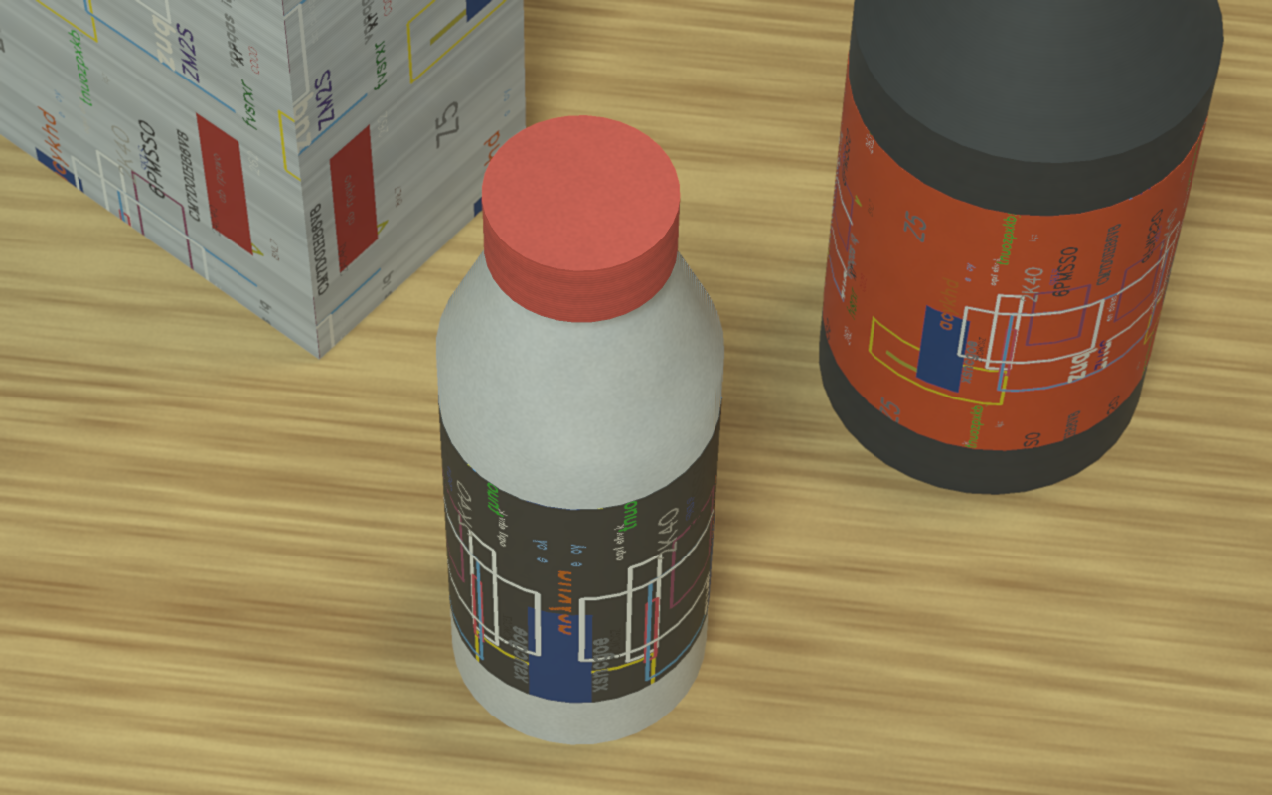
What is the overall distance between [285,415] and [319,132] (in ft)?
0.219

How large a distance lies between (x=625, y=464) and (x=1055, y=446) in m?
0.123

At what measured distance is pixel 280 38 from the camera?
572 millimetres

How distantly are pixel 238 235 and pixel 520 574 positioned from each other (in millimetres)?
113

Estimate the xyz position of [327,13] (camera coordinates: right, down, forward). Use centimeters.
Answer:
(-5.3, -6.6, 57.7)

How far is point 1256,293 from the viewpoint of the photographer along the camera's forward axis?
661 mm

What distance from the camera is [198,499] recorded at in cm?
62.9

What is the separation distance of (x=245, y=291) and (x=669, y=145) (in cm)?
9.3

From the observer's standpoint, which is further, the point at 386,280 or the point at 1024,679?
the point at 386,280

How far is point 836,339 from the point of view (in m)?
0.627

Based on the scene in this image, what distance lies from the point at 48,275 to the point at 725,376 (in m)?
0.134

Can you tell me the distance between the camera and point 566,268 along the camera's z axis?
50.0 cm

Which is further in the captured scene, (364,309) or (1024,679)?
(364,309)

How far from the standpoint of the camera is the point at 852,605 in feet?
2.027

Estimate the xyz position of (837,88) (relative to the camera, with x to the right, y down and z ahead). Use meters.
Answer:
(0.041, -0.063, 0.689)

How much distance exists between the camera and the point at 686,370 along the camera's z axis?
527 millimetres

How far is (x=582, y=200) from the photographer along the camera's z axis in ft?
1.664

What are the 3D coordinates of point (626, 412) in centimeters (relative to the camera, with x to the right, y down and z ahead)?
(-0.1, 0.2, 52.3)

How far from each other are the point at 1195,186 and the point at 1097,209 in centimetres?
11.8

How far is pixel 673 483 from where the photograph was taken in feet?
1.776
